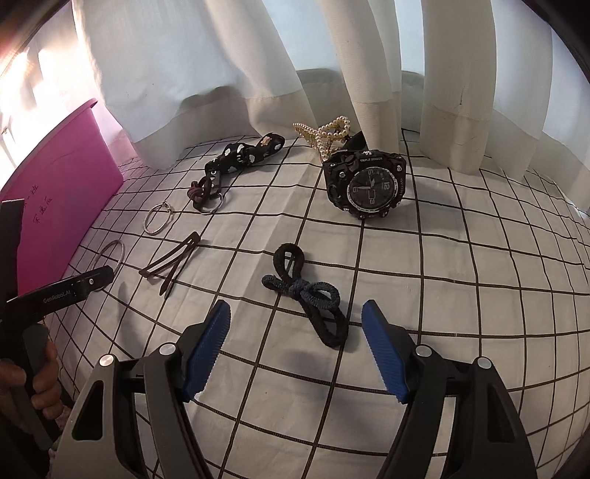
The estimated depth of the spot at 301,392 from the camera is 112 mm.
Weighing the spot at 176,255 against the spot at 267,145 for camera distance, the nearer is the spot at 176,255.
Looking at the spot at 351,343 and the spot at 269,287, what sits nearer the lens is the spot at 351,343.
